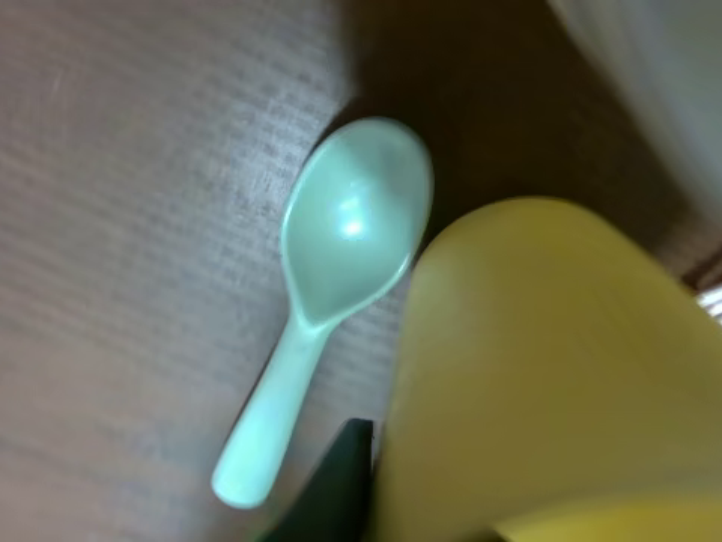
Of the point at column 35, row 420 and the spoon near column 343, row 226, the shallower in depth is the spoon near column 343, row 226.
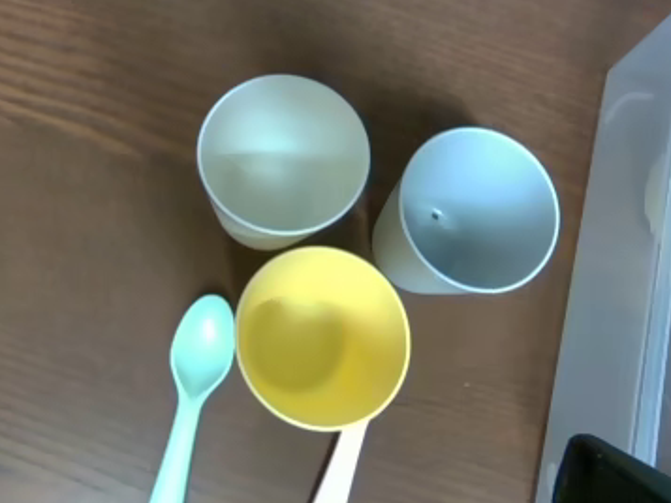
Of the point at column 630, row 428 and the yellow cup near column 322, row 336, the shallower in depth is the point at column 630, row 428.
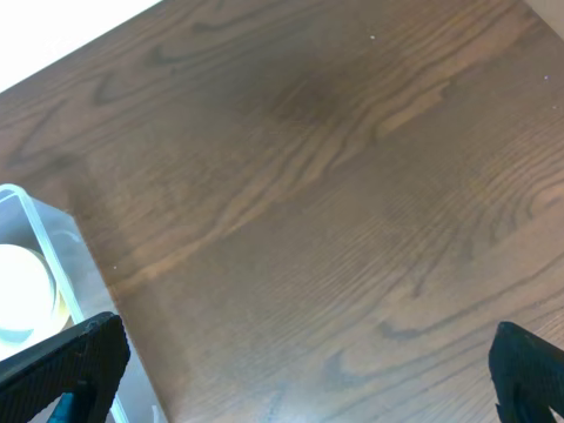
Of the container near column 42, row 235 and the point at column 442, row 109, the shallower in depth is the container near column 42, row 235.
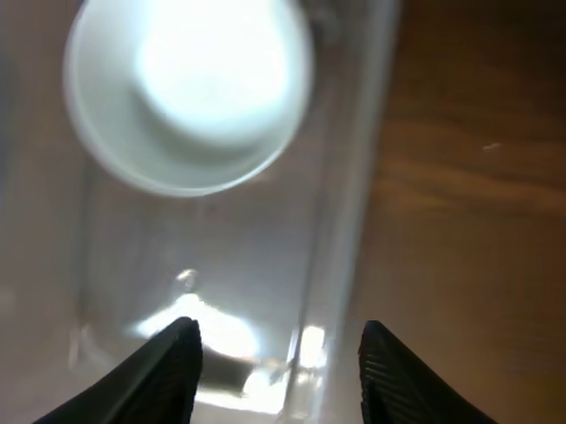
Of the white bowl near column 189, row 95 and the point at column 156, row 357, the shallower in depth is the point at column 156, row 357.
